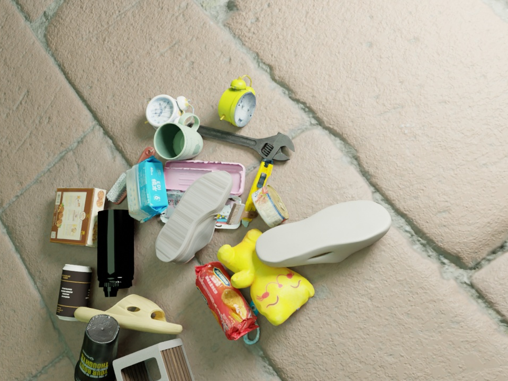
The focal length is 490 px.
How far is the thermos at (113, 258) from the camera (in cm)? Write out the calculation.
Edges: (116, 209), (115, 296)
True span parallel to the image plane: about 20.6 cm
Span in the image = sqrt((116 - 115)^2 + (296 - 209)^2) = 87 px
Depth = focal length * true span / span in the image = 490 * 20.6 / 87 = 116.0 cm
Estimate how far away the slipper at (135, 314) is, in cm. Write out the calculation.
Edges: (74, 311), (183, 329)
True span parallel to the image plane: about 24.8 cm
Span in the image = sqrt((183 - 74)^2 + (329 - 311)^2) = 110 px
Depth = focal length * true span / span in the image = 490 * 24.8 / 110 = 110.5 cm
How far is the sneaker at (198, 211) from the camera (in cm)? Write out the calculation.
Edges: (226, 171), (167, 262)
True span parallel to the image plane: about 23.8 cm
Span in the image = sqrt((226 - 167)^2 + (262 - 171)^2) = 108 px
Depth = focal length * true span / span in the image = 490 * 23.8 / 108 = 108.0 cm
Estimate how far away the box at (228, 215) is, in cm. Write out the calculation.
Edges: (165, 182), (244, 182)
True span parallel to the image plane: about 18.3 cm
Span in the image = 244 - 165 = 79 px
Depth = focal length * true span / span in the image = 490 * 18.3 / 79 = 113.5 cm
